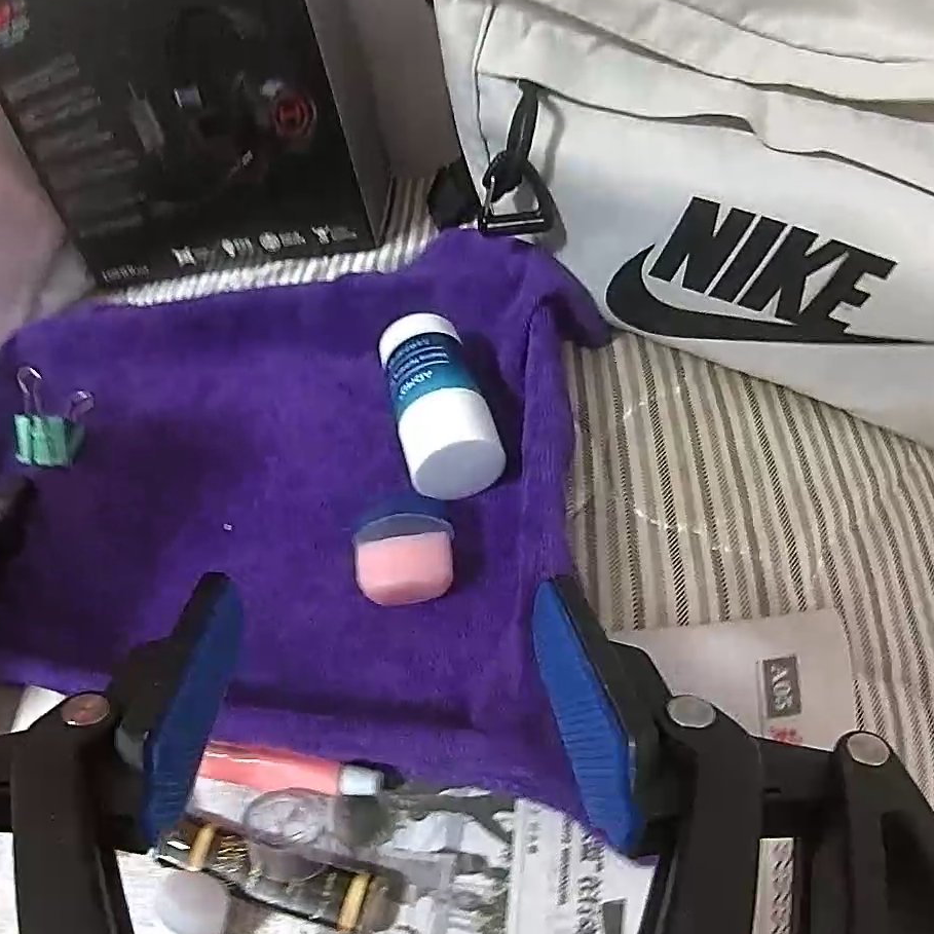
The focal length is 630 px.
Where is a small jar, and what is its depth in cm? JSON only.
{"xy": [446, 428], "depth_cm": 22.6}
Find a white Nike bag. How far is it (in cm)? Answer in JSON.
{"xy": [828, 164], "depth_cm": 16.8}
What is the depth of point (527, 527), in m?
0.20
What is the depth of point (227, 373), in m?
0.33
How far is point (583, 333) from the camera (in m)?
0.28
